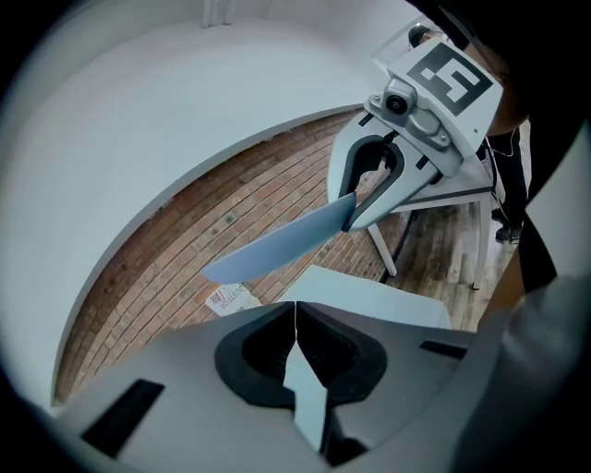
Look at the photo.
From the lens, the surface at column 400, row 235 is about 130 cm away.
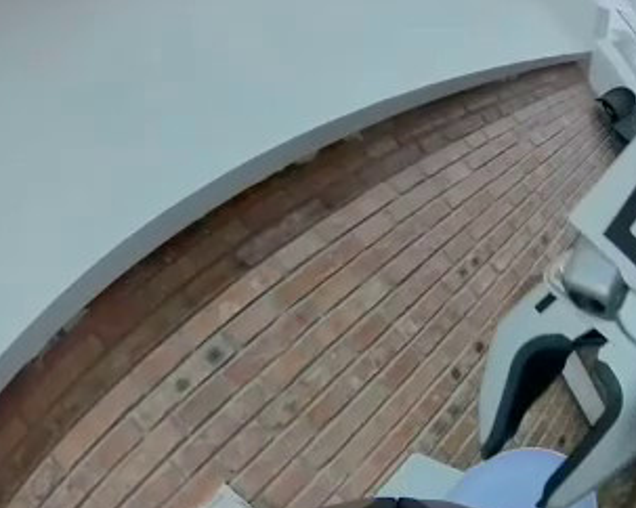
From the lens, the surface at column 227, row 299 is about 66 cm away.
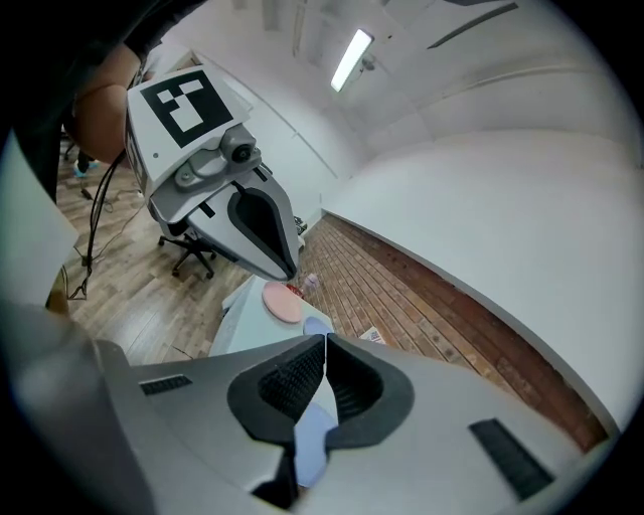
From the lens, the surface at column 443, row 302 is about 61 cm away.
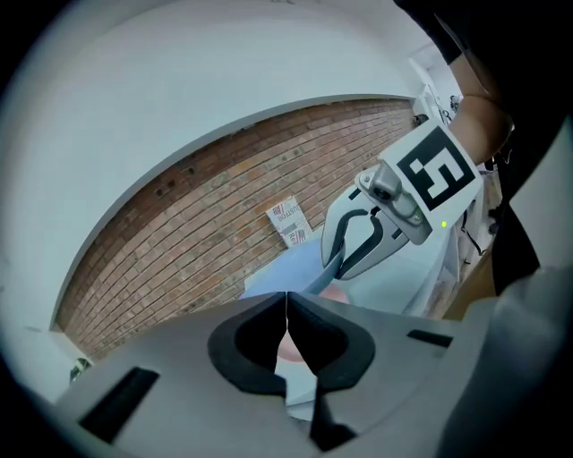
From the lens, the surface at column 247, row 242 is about 69 cm away.
